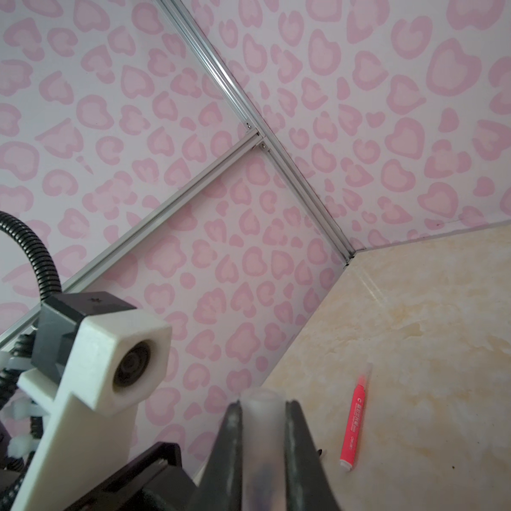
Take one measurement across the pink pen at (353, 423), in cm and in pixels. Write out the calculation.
Physical size ~ 14.0 cm
Edge pixels: (345, 469), (365, 366)
Apparent size = sqrt((365 - 345)**2 + (469 - 366)**2) = 105 px
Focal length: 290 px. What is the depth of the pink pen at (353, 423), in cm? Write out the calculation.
Distance = focal length * physical size / apparent size = 290 * 14.0 / 105 = 38.7 cm
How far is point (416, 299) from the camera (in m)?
0.478
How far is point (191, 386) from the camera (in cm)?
63.4
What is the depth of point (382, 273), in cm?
60.6
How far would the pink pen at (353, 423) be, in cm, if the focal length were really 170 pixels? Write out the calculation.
Distance = focal length * physical size / apparent size = 170 * 14.0 / 105 = 22.7 cm
